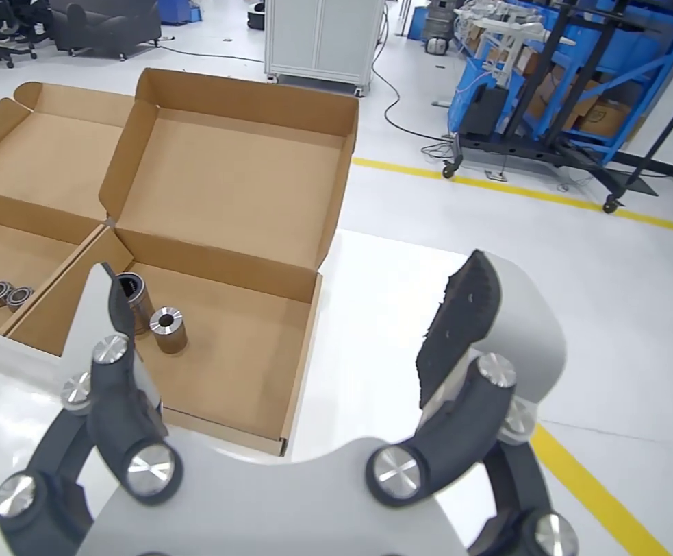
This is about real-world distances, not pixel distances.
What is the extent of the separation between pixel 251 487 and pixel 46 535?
0.138ft

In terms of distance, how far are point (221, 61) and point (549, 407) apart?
3614 mm

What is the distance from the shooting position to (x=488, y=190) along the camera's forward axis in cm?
203.1

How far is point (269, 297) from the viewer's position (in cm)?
47.9

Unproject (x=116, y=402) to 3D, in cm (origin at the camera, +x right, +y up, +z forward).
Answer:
(-5.0, -2.9, 7.0)

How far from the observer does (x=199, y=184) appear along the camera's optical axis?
44.2 centimetres

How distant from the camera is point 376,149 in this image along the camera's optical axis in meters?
2.15

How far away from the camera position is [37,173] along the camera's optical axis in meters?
0.45

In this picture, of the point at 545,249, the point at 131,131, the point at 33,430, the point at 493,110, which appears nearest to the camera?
the point at 33,430

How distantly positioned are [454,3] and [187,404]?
525.8cm

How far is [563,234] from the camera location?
1.85m

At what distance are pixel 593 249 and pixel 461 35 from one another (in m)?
3.75

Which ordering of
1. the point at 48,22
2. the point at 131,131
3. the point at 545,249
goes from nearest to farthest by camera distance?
1. the point at 131,131
2. the point at 545,249
3. the point at 48,22

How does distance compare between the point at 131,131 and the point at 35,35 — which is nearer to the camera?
the point at 131,131

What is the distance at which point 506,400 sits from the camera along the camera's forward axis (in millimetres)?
79

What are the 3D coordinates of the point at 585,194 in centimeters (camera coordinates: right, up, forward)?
(160.5, 53.8, 221.8)

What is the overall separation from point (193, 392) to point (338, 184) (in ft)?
1.03

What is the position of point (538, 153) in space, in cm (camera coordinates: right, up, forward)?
(138.0, 84.9, 231.6)

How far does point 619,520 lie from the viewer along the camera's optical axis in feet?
3.21

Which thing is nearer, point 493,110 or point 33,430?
point 33,430

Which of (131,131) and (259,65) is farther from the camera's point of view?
(259,65)

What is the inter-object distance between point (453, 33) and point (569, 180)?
3035mm

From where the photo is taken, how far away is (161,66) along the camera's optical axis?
8.776ft
